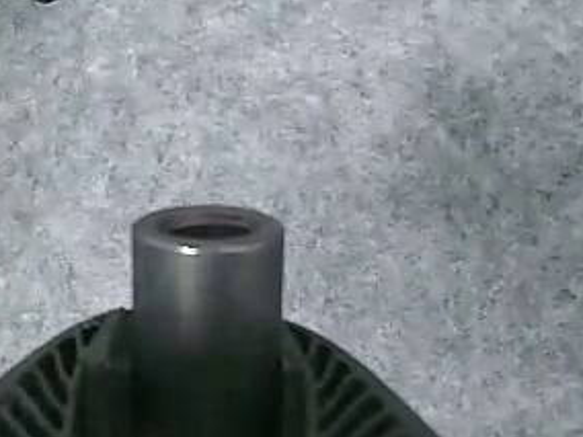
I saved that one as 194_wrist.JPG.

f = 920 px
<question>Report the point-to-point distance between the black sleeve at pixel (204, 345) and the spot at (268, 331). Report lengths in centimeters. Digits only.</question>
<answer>1</answer>
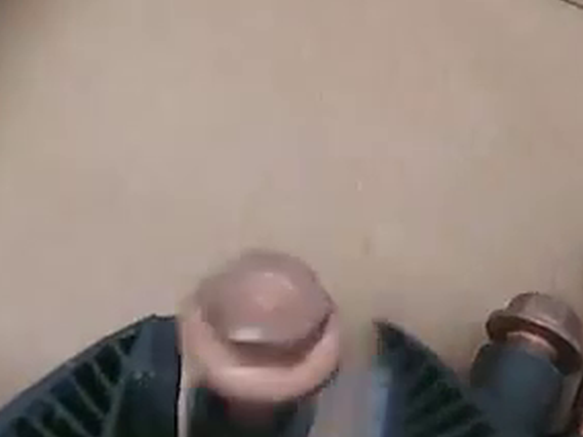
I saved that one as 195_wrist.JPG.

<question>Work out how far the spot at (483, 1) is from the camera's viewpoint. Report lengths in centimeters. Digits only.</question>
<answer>25</answer>
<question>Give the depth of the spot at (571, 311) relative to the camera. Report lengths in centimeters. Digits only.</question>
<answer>20</answer>
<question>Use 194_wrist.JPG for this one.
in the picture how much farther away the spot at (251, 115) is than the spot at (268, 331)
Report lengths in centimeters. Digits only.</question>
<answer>10</answer>
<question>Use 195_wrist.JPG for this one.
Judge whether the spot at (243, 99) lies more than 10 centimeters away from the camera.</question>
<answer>Yes.</answer>
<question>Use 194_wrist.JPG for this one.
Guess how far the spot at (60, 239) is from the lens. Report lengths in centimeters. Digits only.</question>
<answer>23</answer>
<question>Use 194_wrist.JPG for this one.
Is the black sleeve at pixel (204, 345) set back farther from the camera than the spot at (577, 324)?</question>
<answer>No.</answer>
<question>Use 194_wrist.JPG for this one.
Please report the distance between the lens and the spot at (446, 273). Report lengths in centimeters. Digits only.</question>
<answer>21</answer>
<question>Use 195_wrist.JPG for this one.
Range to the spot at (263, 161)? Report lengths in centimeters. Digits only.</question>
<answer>21</answer>
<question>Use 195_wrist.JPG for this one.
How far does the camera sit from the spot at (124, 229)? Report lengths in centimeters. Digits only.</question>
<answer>19</answer>
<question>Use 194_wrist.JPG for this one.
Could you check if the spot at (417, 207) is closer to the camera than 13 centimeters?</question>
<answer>No.</answer>
